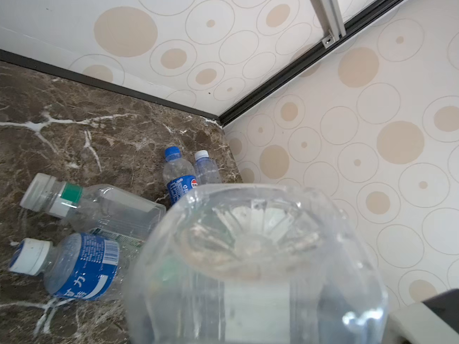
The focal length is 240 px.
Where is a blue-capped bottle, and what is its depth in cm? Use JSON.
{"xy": [179, 173], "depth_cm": 45.4}
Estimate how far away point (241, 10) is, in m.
0.483
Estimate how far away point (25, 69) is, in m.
0.350
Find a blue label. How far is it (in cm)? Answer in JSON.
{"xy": [94, 271], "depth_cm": 25.8}
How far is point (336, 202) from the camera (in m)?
0.685
